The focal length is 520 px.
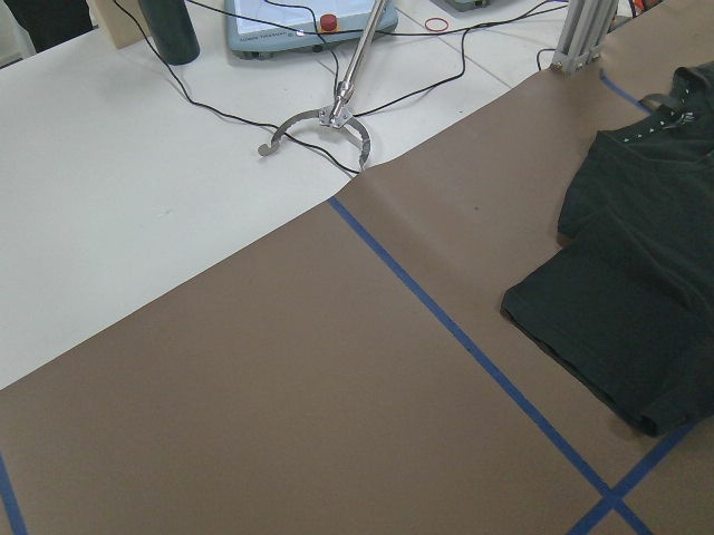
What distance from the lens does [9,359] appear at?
61.7 cm

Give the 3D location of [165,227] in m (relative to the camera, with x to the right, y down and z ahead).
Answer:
(-0.264, -0.059, 0.714)

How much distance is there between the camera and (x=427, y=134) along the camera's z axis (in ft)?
2.60

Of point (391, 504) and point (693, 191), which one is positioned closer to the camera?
point (391, 504)

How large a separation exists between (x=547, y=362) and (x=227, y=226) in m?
0.45

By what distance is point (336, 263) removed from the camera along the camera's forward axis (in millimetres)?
549

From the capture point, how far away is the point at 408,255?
550mm

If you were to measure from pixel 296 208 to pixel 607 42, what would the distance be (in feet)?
1.62

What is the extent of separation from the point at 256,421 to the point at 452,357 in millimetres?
189

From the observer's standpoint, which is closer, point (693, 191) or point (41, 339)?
point (693, 191)

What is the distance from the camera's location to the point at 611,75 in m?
0.69

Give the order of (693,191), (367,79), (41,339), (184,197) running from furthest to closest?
(367,79) → (184,197) → (41,339) → (693,191)

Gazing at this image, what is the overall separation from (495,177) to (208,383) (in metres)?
0.39

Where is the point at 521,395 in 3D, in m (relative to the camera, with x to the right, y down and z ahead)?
(0.147, 0.112, 0.467)

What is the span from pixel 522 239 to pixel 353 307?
0.20 meters

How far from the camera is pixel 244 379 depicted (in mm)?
485

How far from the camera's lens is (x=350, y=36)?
2.917 ft

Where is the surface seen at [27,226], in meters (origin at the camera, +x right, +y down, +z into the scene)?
(-0.463, -0.061, 0.725)

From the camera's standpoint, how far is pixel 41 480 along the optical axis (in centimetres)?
44.3

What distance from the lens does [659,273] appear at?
514 millimetres

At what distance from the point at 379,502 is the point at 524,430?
0.455ft

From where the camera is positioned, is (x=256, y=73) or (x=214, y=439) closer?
(x=214, y=439)

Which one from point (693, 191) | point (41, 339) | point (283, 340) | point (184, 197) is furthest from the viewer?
point (184, 197)
